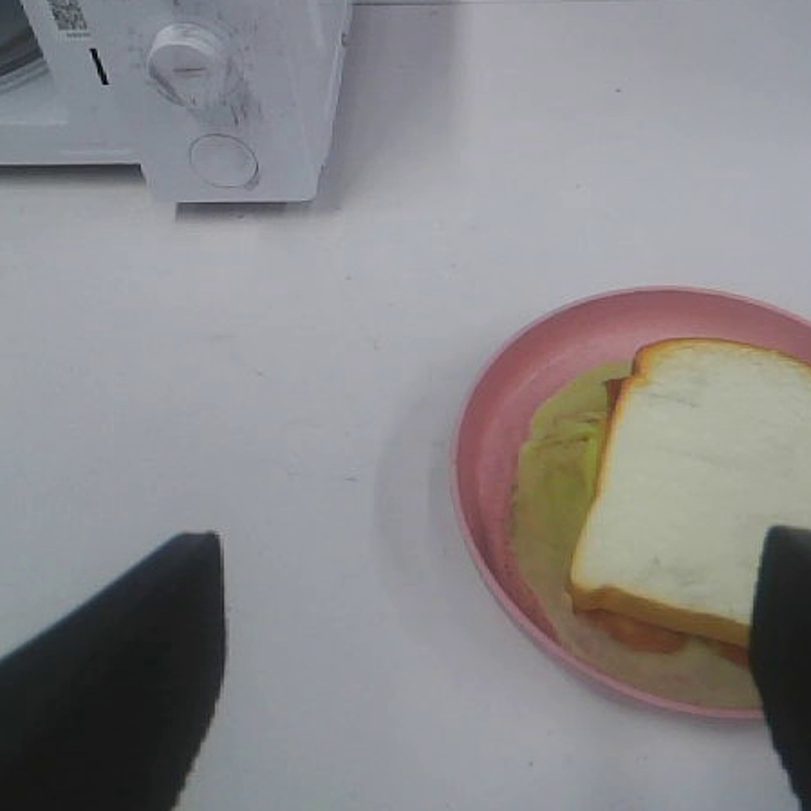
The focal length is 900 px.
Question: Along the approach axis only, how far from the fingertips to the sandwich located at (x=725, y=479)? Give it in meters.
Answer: Around 0.214 m

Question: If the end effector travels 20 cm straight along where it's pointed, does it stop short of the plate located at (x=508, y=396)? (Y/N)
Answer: Y

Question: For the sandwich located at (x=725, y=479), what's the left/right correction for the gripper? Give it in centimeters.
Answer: Right by 9.8 cm

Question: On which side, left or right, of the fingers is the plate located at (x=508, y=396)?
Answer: Right

